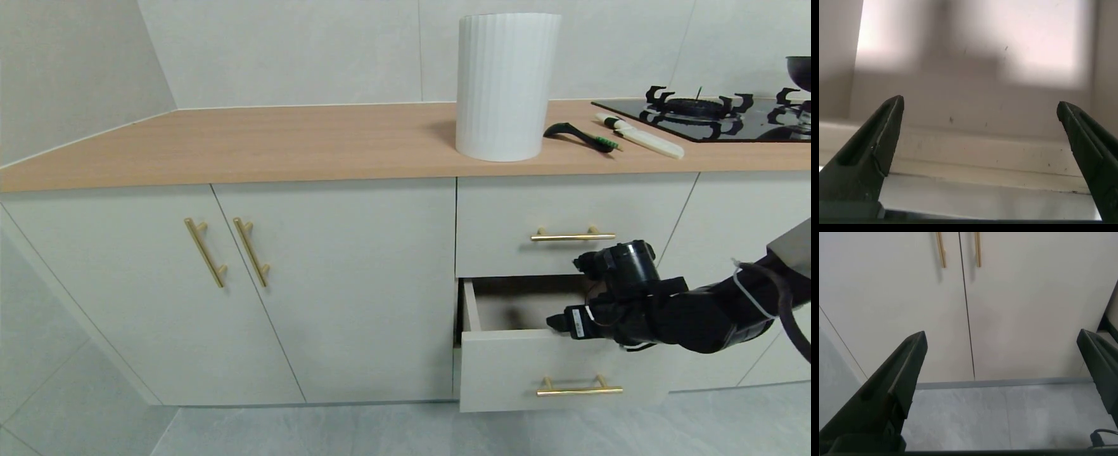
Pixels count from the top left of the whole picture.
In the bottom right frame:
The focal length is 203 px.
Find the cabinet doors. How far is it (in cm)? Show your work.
Position in the image: (976, 294)
Edges: (967, 305), (1106, 305)
Size in pixels = 1106 − 967 = 139 px
True size ≈ 38.7 cm
Depth = focal length × true size / size in pixels = 203 × 38.7 / 139 = 56.5 cm
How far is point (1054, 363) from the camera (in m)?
0.709
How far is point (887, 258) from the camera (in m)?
0.452
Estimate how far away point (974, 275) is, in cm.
48.6
